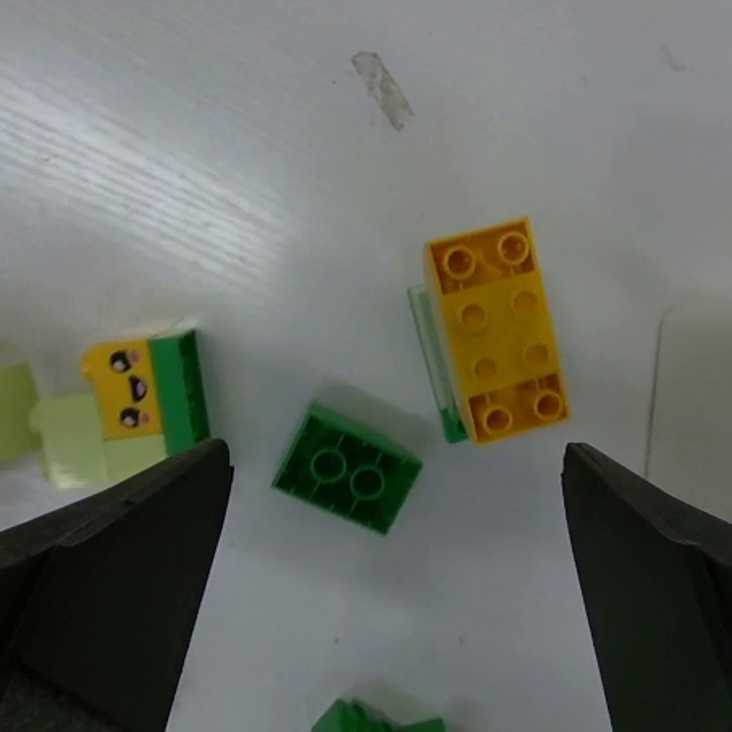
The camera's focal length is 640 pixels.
[request] Need to move the gripper toward the orange-yellow brick seen at (485, 281) — which way sideways should it go?
[reply] Right
[request] The green brick seen at (344, 467) is the target. Which way does the orange-yellow brick seen at (485, 281) have to move in the image to reach it, right or left?
[reply] Left
[request] To head to the green brick seen at (344, 467), should the orange-yellow brick seen at (485, 281) move down or up in the image?
[reply] Down
[request] gripper goes 10 cm forward, fingertips short of the orange-yellow brick seen at (485, 281)?
[reply] Nope
